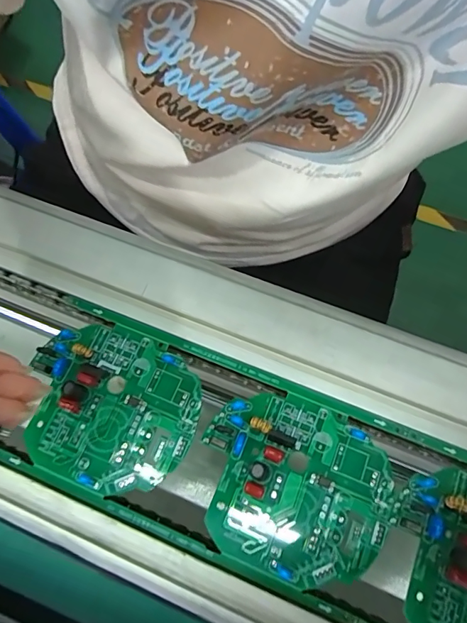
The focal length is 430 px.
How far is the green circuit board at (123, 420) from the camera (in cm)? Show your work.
Edges: (25, 429), (196, 429)
Real size ≈ 9.2 cm
Apparent size = 196 - 25 = 171 px
Distance = focal length * real size / apparent size = 430 * 9.2 / 171 = 23.1 cm
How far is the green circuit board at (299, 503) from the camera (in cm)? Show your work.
Edges: (299, 396), (299, 589)
Real size ≈ 9.6 cm
Apparent size = 589 - 396 = 193 px
Distance = focal length * real size / apparent size = 430 * 9.6 / 193 = 21.4 cm
